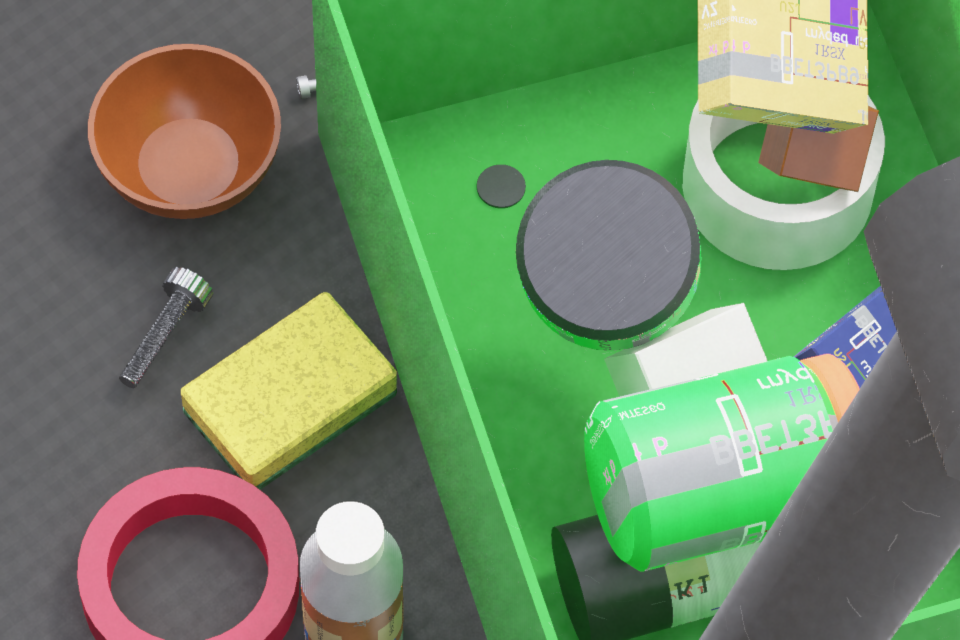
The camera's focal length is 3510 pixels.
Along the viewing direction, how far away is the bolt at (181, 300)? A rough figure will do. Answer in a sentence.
It's about 1.7m away.
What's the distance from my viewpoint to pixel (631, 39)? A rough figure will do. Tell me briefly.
Somewhere near 1.8m.
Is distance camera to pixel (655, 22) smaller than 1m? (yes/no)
no
